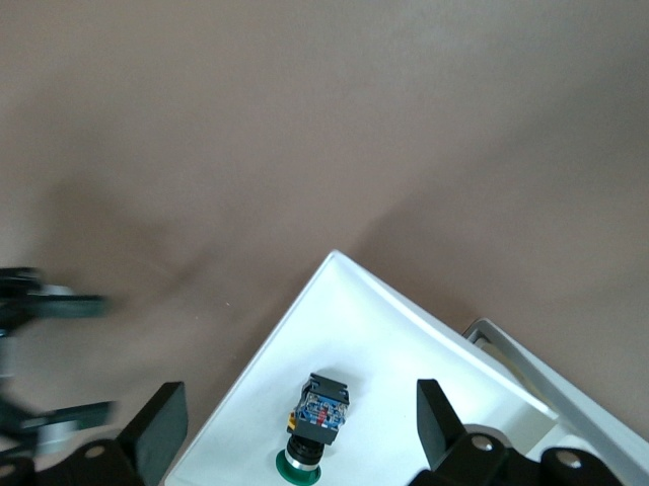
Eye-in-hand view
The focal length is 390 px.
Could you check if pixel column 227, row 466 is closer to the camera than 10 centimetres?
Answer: No.
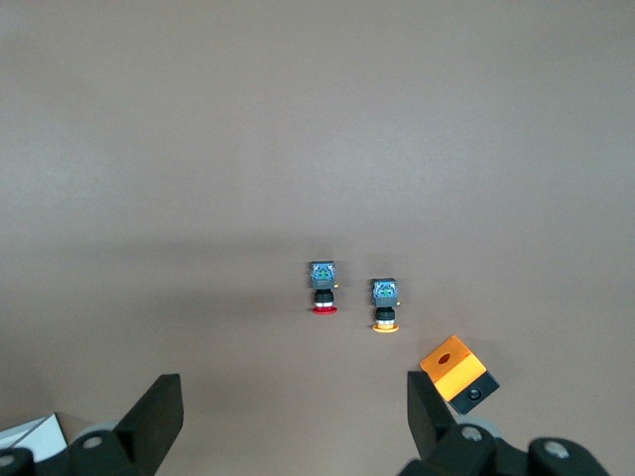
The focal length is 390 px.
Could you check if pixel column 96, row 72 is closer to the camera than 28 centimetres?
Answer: No.
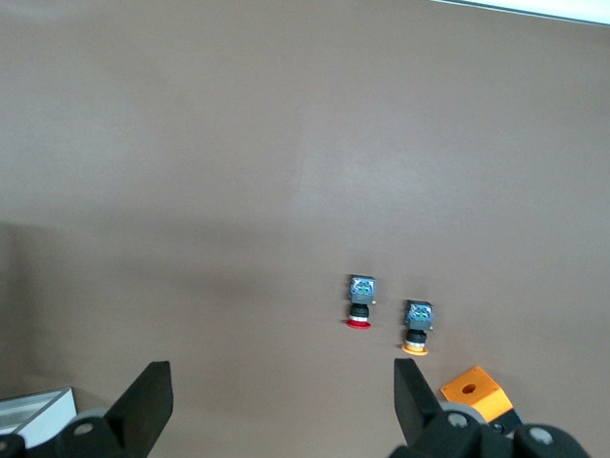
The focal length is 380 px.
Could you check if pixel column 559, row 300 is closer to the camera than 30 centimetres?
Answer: No.
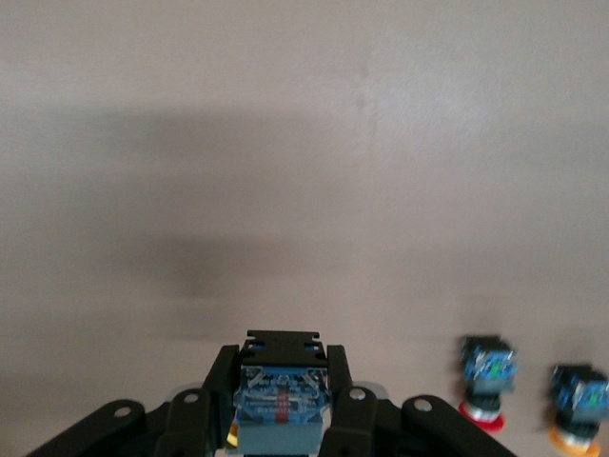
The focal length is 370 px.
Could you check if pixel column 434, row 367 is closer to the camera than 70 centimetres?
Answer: Yes.
